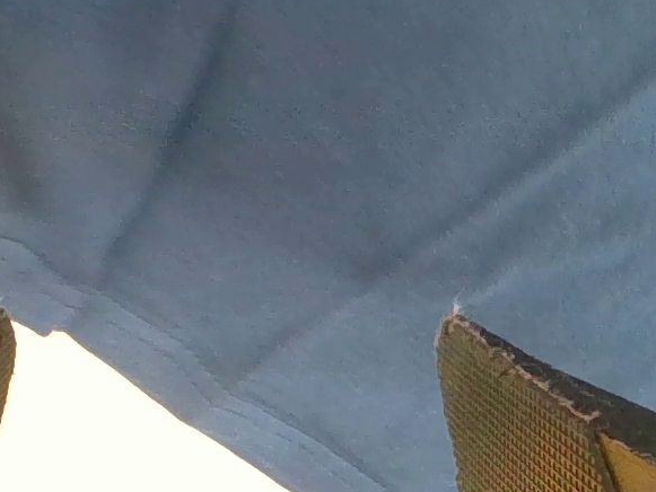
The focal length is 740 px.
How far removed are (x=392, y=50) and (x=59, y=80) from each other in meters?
0.072

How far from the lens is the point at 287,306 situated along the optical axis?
0.621 ft

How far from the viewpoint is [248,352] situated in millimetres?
200

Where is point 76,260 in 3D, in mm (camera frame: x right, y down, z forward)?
(-66, 4, 184)

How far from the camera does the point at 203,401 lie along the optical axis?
0.213 metres

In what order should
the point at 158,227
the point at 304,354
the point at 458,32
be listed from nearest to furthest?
1. the point at 458,32
2. the point at 158,227
3. the point at 304,354

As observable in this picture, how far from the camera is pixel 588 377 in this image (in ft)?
0.648

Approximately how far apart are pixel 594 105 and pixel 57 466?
0.639ft

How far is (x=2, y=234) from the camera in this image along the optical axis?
0.181 meters

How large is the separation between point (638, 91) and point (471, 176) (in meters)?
0.036

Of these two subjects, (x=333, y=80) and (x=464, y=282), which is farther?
(x=464, y=282)

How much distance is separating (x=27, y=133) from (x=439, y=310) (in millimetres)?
109

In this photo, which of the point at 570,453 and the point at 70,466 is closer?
the point at 570,453

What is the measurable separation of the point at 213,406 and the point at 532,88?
0.407ft

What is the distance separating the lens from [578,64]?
149mm

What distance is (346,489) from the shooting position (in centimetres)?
23.1

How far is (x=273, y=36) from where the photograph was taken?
0.486 feet

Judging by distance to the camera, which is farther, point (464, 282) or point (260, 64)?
point (464, 282)

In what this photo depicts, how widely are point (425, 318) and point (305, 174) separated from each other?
0.051 meters

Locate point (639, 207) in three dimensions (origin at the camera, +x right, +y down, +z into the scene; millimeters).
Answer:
(66, -8, 167)

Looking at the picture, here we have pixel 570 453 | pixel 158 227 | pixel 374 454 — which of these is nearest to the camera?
pixel 570 453

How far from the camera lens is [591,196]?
0.166 m

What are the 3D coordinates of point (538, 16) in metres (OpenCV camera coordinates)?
(0.039, -0.043, 0.144)
